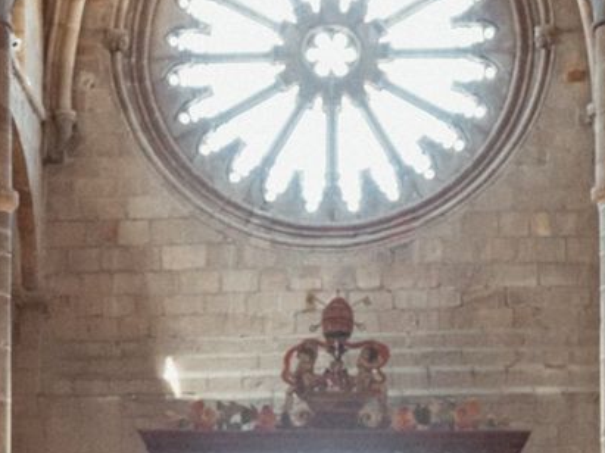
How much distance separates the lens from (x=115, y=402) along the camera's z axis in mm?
25513

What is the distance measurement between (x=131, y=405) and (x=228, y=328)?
1338 mm

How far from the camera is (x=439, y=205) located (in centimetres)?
2613

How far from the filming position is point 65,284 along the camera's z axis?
25.9 m

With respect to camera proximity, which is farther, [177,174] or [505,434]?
[177,174]

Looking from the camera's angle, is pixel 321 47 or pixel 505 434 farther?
pixel 321 47

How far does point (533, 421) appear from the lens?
25065mm

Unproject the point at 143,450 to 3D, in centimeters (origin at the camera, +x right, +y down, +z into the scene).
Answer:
(-169, 239, 2532)

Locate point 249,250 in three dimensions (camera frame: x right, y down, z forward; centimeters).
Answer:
(-58, 27, 2608)

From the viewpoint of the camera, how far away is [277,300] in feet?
84.9

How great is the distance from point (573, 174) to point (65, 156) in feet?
18.3

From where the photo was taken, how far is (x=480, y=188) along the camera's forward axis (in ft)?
85.6

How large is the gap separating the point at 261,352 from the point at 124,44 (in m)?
3.91

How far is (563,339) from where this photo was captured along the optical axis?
83.4ft

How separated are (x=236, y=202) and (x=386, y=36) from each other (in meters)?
2.68

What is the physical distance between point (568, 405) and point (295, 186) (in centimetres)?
410

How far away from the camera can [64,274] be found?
85.1ft

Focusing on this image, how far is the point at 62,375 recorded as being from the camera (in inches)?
1009

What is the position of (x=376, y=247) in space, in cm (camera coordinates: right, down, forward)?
(80, 23, 2603)

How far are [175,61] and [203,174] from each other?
1.44 m

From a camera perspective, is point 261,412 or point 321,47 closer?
point 261,412
